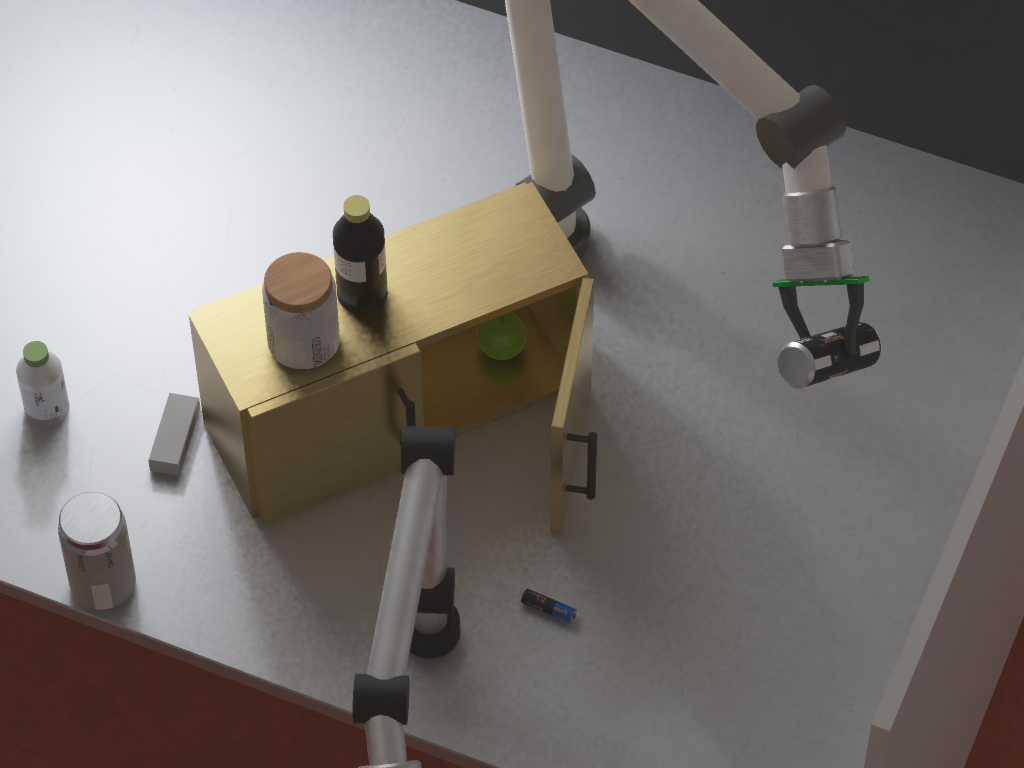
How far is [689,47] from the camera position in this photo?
12.666ft

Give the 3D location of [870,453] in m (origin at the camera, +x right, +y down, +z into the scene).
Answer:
(0.436, 0.085, 4.179)

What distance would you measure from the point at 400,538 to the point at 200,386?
1.469ft

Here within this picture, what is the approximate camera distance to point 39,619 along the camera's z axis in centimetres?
484.8

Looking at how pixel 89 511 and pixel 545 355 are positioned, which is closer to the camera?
pixel 89 511

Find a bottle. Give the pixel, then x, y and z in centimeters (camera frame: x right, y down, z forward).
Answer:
[360, 258], at (-17.3, -14.3, 392.2)

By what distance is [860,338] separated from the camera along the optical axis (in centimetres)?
391.5

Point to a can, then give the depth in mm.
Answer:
(827, 356), 3865 mm

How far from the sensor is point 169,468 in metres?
4.15

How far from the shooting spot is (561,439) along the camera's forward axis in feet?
12.93

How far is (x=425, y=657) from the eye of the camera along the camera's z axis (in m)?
4.01

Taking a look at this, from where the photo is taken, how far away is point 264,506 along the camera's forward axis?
4090mm

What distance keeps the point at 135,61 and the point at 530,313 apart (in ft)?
2.19

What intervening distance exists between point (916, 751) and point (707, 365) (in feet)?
2.02

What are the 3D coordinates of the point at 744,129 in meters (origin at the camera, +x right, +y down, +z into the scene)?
(0.302, -0.331, 4.463)

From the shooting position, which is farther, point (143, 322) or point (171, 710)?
point (171, 710)

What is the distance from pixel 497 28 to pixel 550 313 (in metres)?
0.53

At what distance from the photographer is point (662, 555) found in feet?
13.44

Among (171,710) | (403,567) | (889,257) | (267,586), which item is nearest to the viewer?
(403,567)
